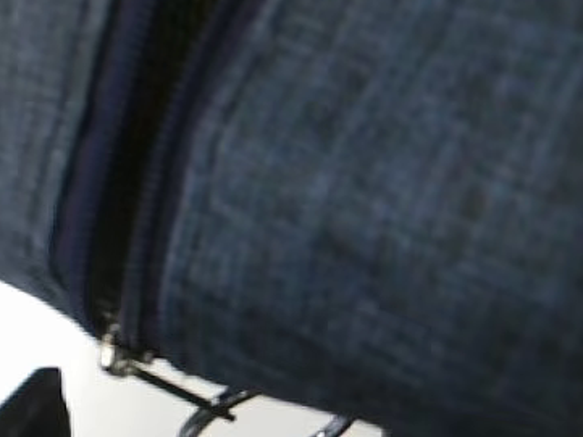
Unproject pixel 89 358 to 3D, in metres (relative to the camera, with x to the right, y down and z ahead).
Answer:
(-0.090, 0.063, 0.346)

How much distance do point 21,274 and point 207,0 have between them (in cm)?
3.9

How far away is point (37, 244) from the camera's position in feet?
0.292

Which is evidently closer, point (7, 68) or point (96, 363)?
point (7, 68)

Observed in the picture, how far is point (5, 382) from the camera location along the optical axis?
37.9cm

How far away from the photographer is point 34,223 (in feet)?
0.290

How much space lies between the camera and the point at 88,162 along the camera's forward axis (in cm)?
8.5

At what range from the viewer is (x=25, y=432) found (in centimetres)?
9.1

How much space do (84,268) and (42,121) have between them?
0.056ft

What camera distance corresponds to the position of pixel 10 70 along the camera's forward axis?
0.088 metres

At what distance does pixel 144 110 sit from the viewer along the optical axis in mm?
83

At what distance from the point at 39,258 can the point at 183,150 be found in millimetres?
24

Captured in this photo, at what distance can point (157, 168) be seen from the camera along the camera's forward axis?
0.081 m

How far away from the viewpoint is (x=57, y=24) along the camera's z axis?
0.085 metres

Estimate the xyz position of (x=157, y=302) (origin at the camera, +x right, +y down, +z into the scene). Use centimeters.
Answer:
(-1.4, 0.9, 8.3)

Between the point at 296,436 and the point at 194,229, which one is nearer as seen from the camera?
the point at 194,229

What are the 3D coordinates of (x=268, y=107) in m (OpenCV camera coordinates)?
(-0.002, -0.010, 0.075)

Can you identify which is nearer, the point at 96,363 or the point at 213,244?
the point at 213,244

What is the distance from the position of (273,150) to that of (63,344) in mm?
308

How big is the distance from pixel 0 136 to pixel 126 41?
20mm
